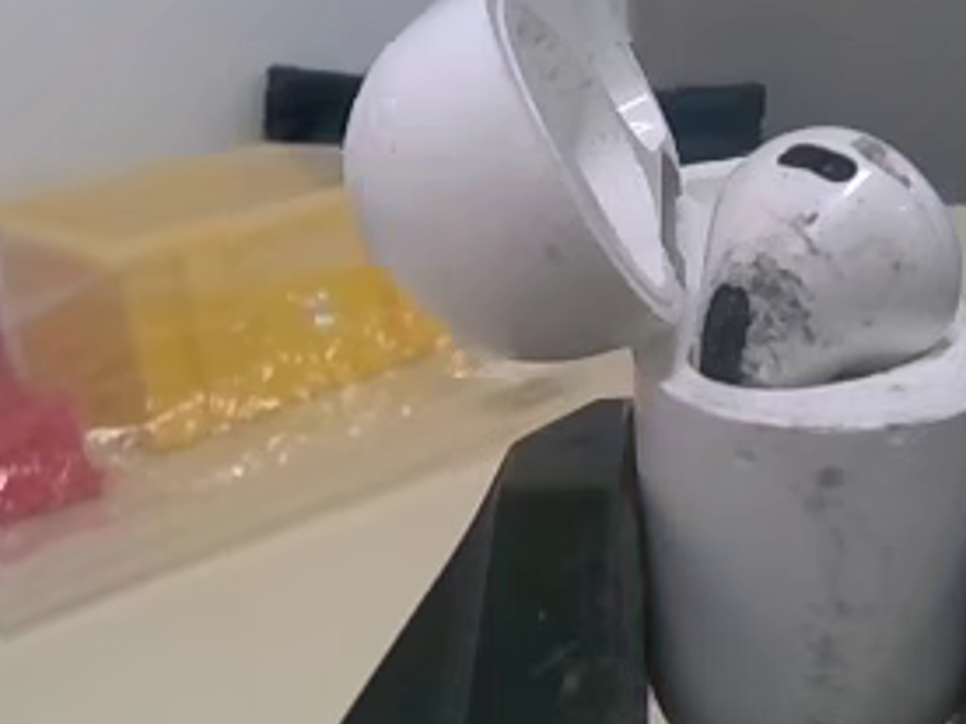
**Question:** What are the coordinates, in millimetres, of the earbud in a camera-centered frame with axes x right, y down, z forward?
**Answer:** (8, -4, 71)

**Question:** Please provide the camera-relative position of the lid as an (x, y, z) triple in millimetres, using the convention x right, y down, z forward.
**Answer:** (-9, -8, 68)

